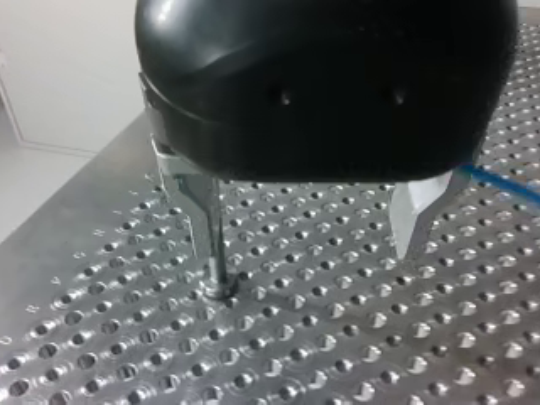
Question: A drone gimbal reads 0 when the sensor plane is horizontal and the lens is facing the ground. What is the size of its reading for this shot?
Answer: 52 deg.

